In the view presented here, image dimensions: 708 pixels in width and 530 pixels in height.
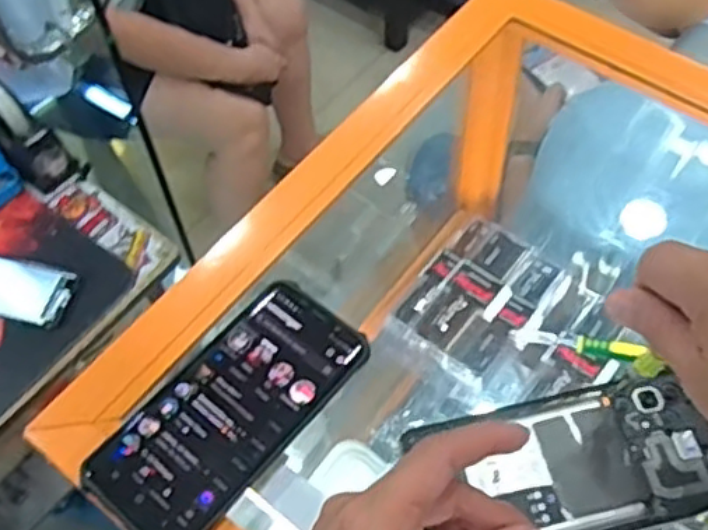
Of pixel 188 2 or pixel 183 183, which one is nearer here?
pixel 188 2

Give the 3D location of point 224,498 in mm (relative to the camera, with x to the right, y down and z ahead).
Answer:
(-63, 113, 403)

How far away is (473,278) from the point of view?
73.1cm

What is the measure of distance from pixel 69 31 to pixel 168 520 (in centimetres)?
72.7

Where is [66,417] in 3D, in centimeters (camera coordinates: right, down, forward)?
(-15.1, 8.0, 43.5)

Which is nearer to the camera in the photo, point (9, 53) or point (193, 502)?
point (193, 502)

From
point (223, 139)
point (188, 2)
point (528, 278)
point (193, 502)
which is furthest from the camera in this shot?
point (223, 139)

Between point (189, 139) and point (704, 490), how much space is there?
3.921 feet

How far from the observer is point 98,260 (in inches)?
37.36

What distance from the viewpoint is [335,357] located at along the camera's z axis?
0.441 m

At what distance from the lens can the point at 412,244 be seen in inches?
30.97

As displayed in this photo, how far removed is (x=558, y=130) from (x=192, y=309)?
500 millimetres

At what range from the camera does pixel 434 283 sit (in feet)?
2.463

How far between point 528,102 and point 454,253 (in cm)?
42.6

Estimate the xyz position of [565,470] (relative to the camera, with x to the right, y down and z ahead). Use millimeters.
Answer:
(105, 101, 407)

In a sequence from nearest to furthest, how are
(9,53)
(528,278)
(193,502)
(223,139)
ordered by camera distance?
(193,502), (528,278), (9,53), (223,139)

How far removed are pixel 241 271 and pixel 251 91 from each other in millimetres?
1045

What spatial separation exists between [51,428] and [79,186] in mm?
637

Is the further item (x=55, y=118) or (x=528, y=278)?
(x=55, y=118)

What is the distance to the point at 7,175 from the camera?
0.977 m

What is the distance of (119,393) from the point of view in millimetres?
444

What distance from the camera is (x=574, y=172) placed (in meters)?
0.791

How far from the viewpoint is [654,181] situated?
814 millimetres
